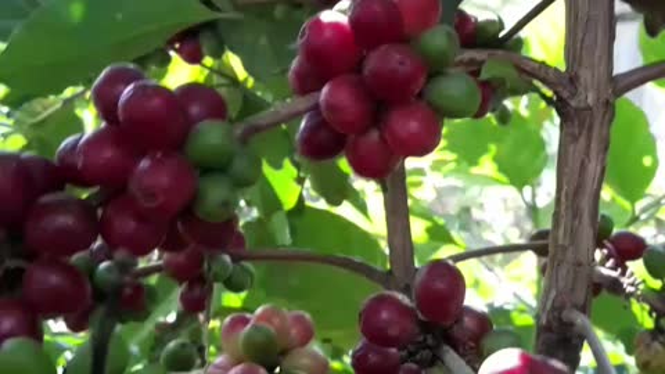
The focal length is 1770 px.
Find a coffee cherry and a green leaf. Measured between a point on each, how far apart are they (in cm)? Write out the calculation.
Coffee cherry: pixel (60, 225), depth ≈ 36.5 cm
Green leaf: pixel (320, 279), depth ≈ 53.9 cm
Difference in the image plane ≈ 5.6 cm
Depth difference = 53.9 - 36.5 = 17.4 cm
Total distance = sqrt(difference in the image plane^2 + depth difference^2) = sqrt(5.6^2 + 17.4^2) = 18.3 cm
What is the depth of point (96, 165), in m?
0.373
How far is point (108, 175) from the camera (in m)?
0.376
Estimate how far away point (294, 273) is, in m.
0.539
